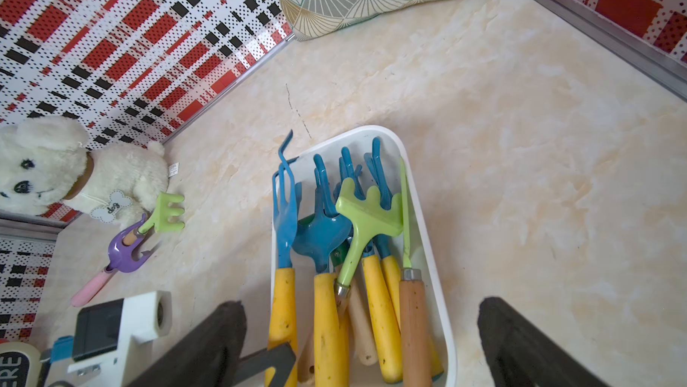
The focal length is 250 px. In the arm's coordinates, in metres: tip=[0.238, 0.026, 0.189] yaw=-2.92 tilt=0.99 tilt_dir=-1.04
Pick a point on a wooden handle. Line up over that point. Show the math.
Wooden handle: pixel (415, 327)
Going straight down, the gripper lands at: (431, 315)
Gap right in the image: about -0.013 m
Gap up in the image: about -0.008 m
Image right, in the arm's axes = (cos(yaw), sin(yaw)) = (cos(-2.92), sin(-2.92)) = (-0.976, -0.220)
Image up, in the arm's axes = (-sin(yaw), cos(yaw)) = (0.220, -0.976)
Move = gap right * image right + gap up * image up = -0.013 * (-0.976, -0.220) + (-0.008) * (0.220, -0.976) = (0.011, 0.011) m
Goal = tip + move = (0.238, 0.026) + (0.011, 0.011) = (0.249, 0.037) m
Distance to move = sqrt(0.011^2 + 0.011^2) = 0.016 m
Lined up to begin with (within 0.02 m)? 0.016 < 0.02, so yes
